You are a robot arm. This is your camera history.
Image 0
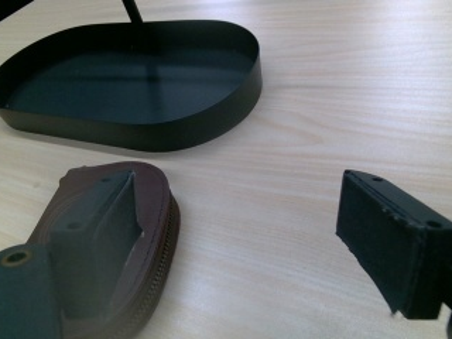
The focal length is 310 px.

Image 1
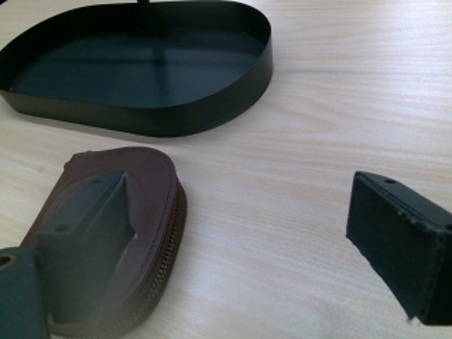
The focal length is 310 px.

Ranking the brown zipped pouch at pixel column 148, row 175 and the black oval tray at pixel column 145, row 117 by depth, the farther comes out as the black oval tray.
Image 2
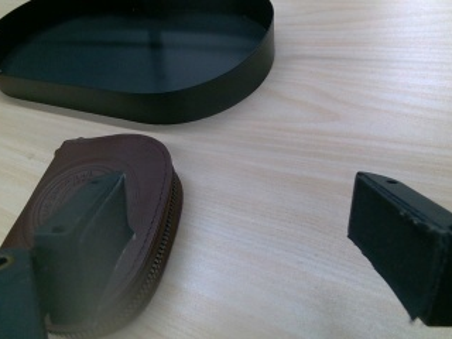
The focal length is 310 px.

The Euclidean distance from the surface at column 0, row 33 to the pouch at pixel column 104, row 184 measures 338mm.
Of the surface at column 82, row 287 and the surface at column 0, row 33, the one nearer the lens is the surface at column 82, row 287.
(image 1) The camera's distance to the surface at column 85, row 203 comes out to 75mm.
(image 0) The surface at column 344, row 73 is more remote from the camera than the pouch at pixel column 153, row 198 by 85mm.
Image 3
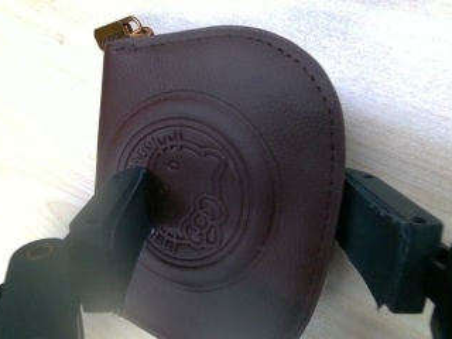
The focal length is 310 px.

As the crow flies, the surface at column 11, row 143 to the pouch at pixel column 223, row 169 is 134mm.
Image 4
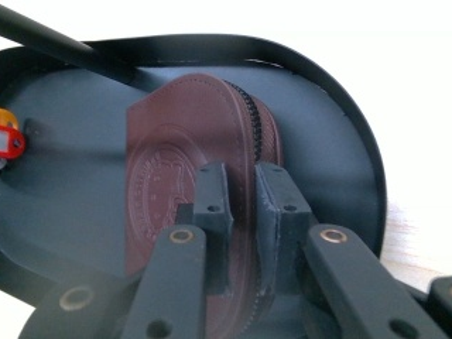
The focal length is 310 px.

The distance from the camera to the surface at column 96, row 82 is 197mm.
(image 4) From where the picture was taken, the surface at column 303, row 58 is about 123mm away.
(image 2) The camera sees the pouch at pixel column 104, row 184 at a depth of 87mm.
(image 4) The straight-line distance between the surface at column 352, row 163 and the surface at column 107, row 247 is 147mm.
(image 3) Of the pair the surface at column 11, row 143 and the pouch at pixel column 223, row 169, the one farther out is the surface at column 11, row 143.
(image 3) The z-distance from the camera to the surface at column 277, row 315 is 92mm.
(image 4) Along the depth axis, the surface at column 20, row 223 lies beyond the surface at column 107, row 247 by 33mm.
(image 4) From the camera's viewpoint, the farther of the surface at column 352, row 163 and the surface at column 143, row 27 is the surface at column 143, row 27.
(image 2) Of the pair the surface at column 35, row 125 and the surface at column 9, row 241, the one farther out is the surface at column 35, row 125.
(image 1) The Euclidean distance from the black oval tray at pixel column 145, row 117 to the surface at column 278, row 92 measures 104mm.
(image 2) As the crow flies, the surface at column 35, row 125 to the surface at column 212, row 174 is 164mm.
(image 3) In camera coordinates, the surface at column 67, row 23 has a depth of 136mm.
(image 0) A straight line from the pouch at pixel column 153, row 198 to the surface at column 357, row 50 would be 228mm long.
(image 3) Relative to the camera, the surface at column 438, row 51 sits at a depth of 93mm.
